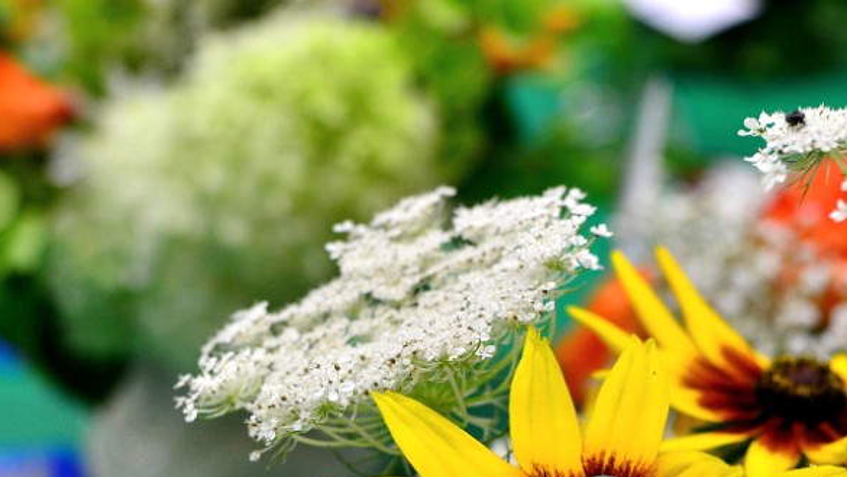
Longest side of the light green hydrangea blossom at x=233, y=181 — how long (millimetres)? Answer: Approximately 124 millimetres.
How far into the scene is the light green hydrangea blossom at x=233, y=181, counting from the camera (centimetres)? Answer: Approximately 66.0 centimetres.
